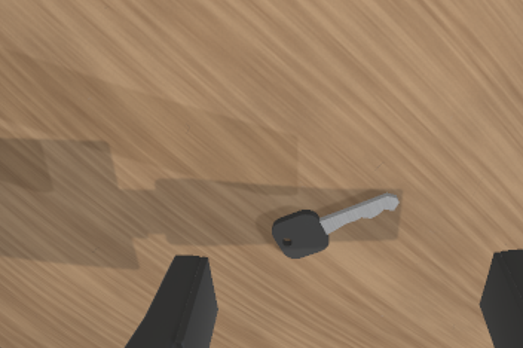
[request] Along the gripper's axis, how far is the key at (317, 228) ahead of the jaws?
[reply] 3.4 centimetres
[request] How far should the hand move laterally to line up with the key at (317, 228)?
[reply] left: 1.1 centimetres
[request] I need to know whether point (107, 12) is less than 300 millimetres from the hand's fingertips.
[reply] yes
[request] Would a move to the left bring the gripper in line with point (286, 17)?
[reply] yes
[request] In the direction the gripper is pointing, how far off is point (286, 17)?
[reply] 3.7 centimetres
